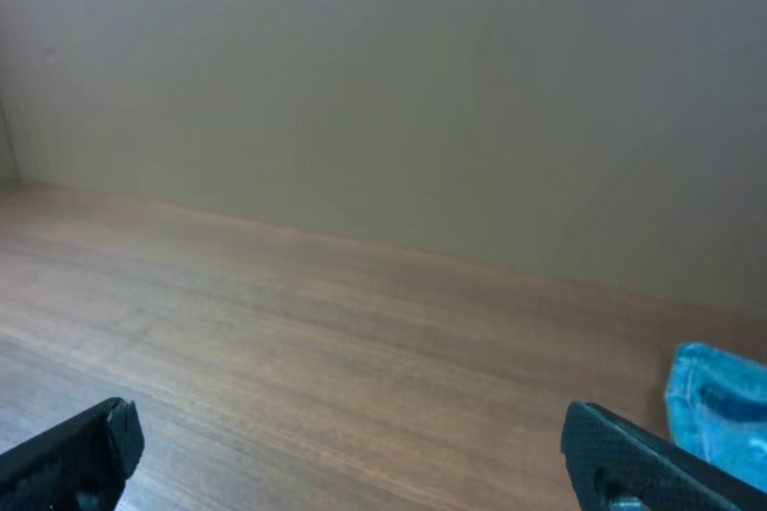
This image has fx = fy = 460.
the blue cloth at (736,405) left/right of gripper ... right
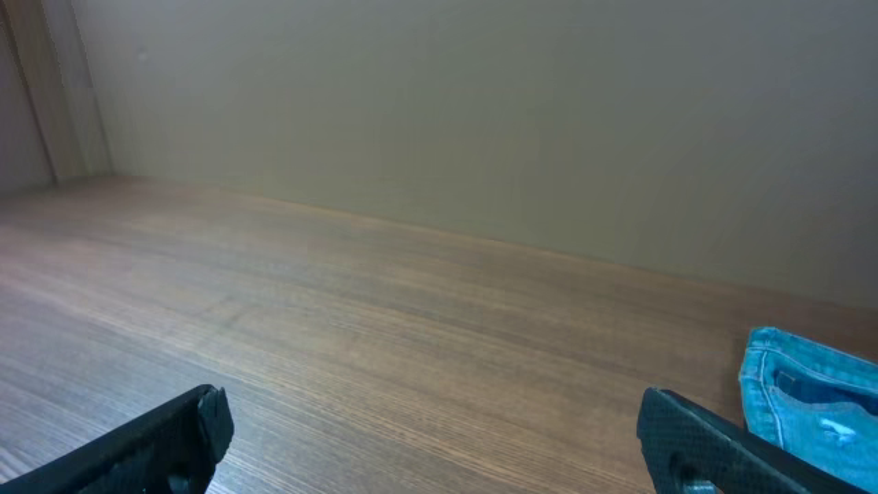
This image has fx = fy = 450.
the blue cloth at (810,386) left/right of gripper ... right
